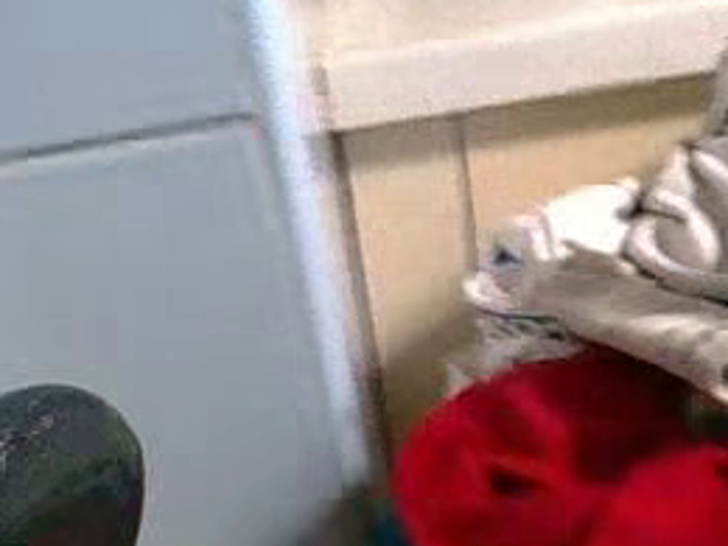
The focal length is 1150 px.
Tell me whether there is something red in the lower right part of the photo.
Yes, there is a bright red piece of fabric there.
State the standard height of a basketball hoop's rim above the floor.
A standard basketball rim is 10 feet (about 3.05 metres) above the floor.
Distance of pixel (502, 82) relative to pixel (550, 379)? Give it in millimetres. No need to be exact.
about 265 mm
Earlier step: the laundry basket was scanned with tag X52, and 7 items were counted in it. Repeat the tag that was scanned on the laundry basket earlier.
The laundry basket's tag was X52.
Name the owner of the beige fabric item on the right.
Can't tell from the photo.
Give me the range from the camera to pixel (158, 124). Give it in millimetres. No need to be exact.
about 309 mm
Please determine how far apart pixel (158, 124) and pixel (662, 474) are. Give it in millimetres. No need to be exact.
about 160 mm
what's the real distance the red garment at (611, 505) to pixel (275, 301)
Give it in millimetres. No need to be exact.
about 117 mm
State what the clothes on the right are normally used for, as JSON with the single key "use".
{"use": "wearing on the body"}
